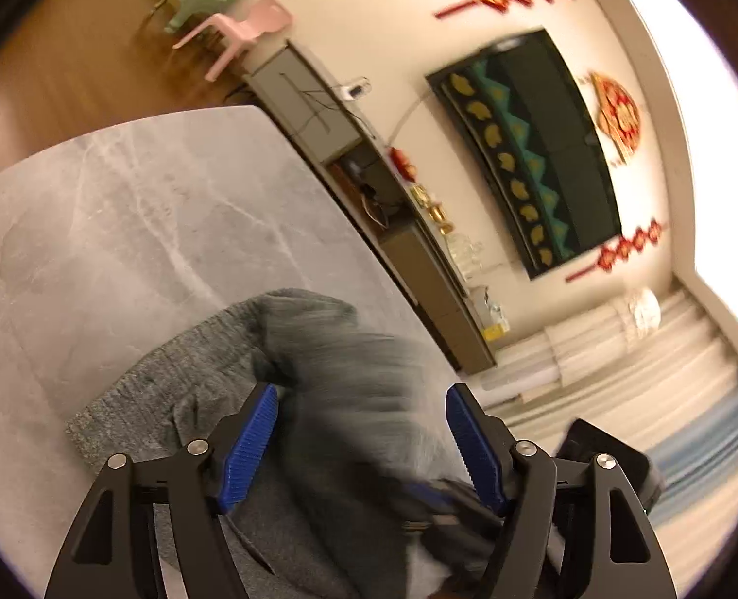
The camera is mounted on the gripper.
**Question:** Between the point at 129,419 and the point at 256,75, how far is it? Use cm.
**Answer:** roughly 155.9 cm

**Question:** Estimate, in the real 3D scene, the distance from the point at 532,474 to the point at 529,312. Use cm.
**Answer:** They're about 227.3 cm apart.

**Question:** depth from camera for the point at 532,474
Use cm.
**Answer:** The depth is 5.8 cm.

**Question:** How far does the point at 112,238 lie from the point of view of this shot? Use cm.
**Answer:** Its depth is about 14.9 cm.

